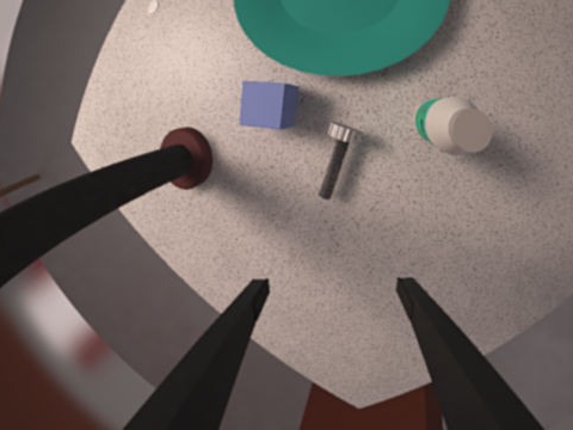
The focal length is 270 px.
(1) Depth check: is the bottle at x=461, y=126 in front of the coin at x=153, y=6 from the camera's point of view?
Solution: yes
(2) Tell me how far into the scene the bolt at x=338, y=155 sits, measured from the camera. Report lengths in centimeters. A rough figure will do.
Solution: Maybe 28 cm.
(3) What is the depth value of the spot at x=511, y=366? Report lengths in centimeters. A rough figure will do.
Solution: Depth: 127 cm.
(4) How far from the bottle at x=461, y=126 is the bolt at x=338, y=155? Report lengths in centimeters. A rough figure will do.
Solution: Approximately 15 cm.
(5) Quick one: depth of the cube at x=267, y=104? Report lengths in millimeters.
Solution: I'd estimate 262 mm.
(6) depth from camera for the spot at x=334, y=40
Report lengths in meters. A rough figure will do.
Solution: Roughly 0.25 m from the viewpoint.
